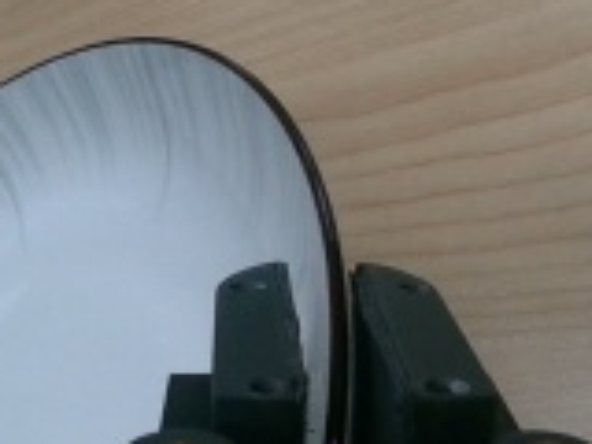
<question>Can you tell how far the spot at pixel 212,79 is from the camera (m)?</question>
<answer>0.162 m.</answer>
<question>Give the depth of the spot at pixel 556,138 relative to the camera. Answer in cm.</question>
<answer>17.4 cm.</answer>
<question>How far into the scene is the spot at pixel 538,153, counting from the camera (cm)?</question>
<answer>17.3 cm.</answer>
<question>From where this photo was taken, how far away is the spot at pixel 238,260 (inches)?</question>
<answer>6.4 in.</answer>
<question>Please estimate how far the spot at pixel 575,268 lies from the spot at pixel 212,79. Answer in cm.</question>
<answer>7.9 cm.</answer>
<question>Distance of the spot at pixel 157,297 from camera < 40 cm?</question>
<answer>Yes.</answer>
